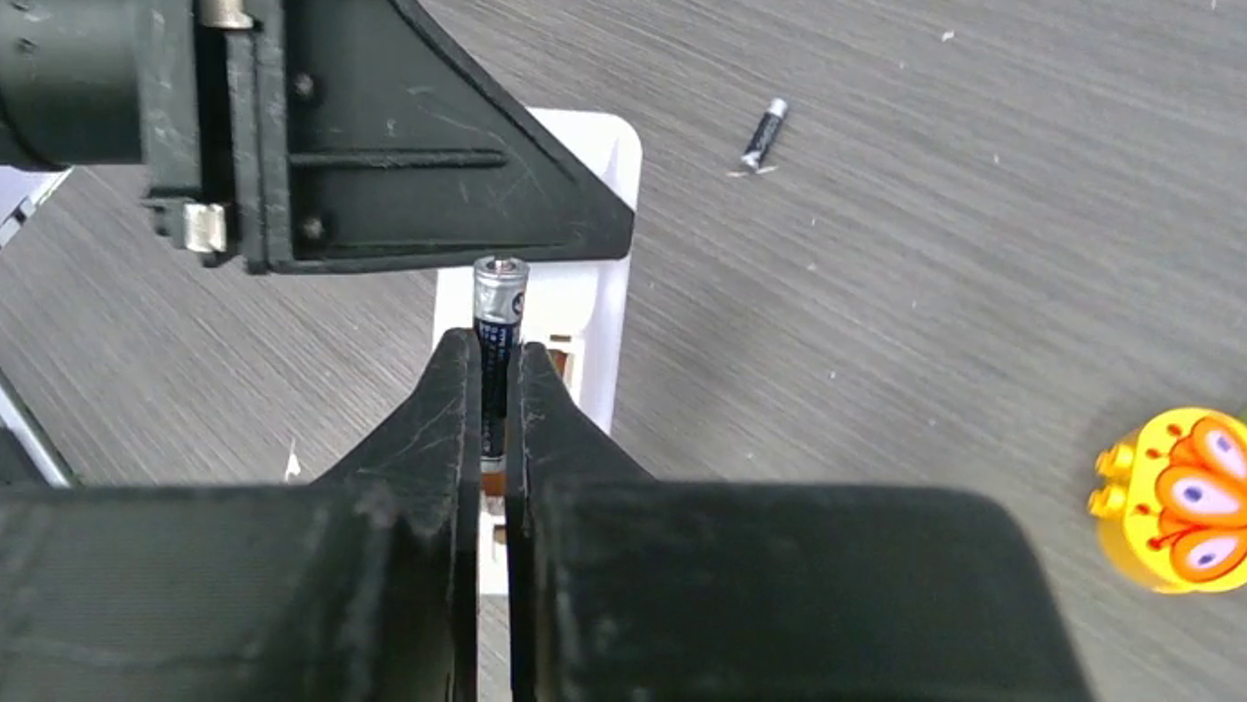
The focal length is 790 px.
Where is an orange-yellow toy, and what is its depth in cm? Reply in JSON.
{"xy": [1184, 498], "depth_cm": 27.3}
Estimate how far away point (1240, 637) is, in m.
0.28
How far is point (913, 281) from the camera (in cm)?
36.2
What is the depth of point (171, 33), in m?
0.15
